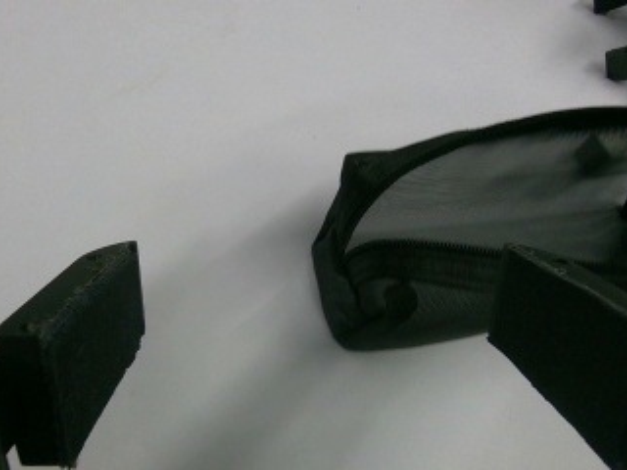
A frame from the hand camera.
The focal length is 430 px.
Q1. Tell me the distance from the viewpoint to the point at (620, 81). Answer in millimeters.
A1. 326 mm

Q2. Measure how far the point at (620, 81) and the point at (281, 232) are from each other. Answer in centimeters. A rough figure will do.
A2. 29 cm

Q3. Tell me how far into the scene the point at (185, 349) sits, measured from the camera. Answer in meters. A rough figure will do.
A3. 0.17 m

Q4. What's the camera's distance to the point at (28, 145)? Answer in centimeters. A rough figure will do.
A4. 20 cm

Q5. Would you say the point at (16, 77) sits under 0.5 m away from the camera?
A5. yes

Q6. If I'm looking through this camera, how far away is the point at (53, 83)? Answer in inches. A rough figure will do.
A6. 9 in

